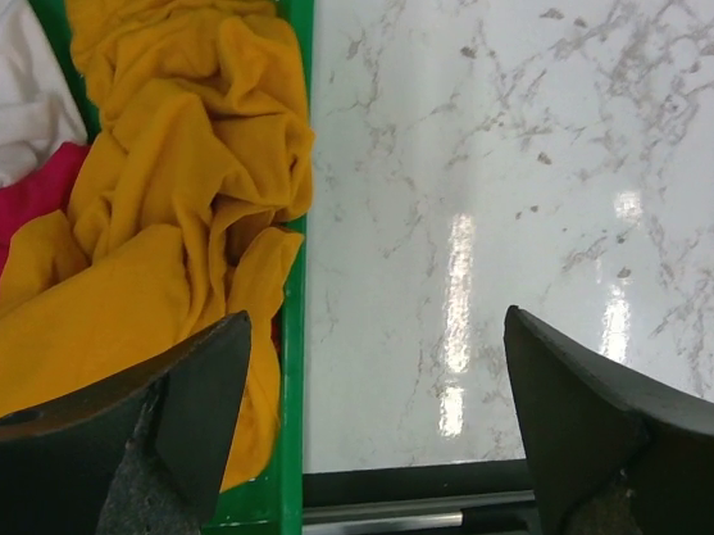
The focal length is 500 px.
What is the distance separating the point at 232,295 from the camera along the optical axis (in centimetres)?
22.4

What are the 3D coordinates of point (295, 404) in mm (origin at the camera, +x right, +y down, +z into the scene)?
(-32, 73, 270)

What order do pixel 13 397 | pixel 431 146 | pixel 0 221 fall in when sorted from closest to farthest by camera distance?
pixel 13 397, pixel 0 221, pixel 431 146

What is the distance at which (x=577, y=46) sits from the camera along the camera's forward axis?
0.32 meters

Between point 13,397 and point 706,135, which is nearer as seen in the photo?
point 13,397

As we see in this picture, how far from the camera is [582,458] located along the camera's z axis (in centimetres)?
9.0

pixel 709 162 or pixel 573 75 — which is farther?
pixel 709 162

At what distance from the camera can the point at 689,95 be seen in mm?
333

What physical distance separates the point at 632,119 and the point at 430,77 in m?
0.15

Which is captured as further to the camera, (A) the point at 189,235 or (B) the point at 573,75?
(B) the point at 573,75

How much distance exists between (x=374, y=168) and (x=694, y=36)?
0.24 m

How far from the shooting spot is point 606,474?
80 mm

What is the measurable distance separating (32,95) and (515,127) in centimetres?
27.5

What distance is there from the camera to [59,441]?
6.3cm

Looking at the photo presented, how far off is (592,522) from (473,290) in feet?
0.84

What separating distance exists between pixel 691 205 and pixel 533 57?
0.16m

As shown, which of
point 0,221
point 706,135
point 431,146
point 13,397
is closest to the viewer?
point 13,397

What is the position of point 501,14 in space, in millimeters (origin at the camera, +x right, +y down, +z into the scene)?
(91, -159, 307)

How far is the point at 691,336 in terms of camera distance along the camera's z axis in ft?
1.21

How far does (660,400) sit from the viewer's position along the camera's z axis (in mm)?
78

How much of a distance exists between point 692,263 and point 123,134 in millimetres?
382

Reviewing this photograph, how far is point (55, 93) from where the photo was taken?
263 millimetres

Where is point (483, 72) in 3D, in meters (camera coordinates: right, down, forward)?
(0.081, -0.124, 0.312)
